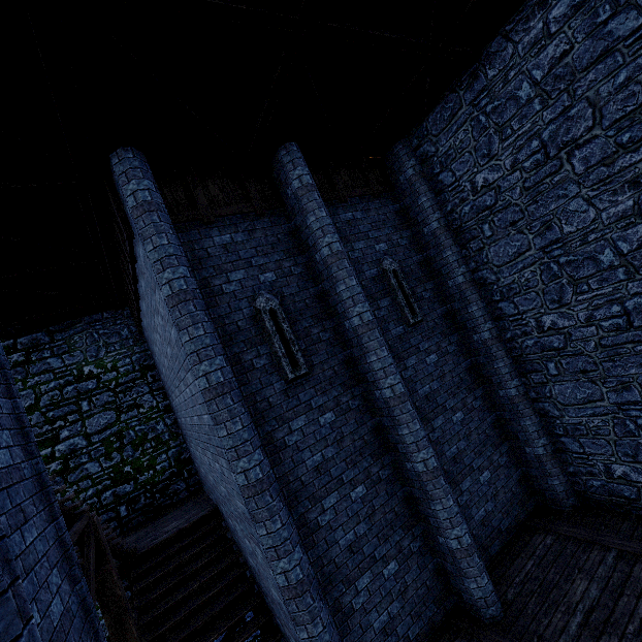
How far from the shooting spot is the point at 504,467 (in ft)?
26.5

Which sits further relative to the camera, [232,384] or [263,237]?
[263,237]

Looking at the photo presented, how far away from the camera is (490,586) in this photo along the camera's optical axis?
5990mm

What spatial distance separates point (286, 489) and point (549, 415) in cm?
632

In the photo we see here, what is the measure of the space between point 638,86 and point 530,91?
5.32 feet

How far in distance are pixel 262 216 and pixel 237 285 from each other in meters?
1.68

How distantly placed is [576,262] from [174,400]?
10294 mm

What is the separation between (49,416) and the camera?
10.1 metres

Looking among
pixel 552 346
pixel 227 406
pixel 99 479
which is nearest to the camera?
pixel 227 406

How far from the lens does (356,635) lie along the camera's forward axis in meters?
5.54

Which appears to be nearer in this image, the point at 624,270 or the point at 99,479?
the point at 624,270

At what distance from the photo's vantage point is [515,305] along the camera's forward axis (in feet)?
24.8

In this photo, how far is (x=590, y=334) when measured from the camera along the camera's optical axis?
6.52 m

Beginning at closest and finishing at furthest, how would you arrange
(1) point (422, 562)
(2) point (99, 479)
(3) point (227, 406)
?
(3) point (227, 406)
(1) point (422, 562)
(2) point (99, 479)

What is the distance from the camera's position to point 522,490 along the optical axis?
8.13 meters

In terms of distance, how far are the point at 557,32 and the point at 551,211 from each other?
290 cm

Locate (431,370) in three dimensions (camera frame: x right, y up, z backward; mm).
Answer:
(2655, -1169, -7867)

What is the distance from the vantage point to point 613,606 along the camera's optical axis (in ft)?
17.5

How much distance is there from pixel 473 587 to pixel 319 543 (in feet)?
9.90

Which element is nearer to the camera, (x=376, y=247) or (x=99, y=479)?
(x=376, y=247)

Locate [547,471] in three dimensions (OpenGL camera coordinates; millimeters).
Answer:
(5391, -3569, -7788)

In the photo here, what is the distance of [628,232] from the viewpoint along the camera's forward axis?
18.5 ft

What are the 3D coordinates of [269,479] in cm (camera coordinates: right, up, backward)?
(-75, -234, -486)
